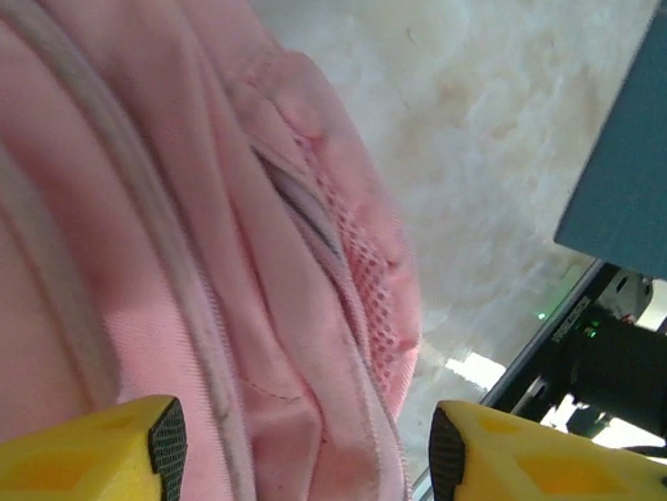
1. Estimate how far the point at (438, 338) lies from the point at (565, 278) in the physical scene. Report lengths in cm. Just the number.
12.7
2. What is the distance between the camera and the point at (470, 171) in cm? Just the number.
25.2
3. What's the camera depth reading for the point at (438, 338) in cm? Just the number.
26.6
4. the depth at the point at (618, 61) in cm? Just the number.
32.0
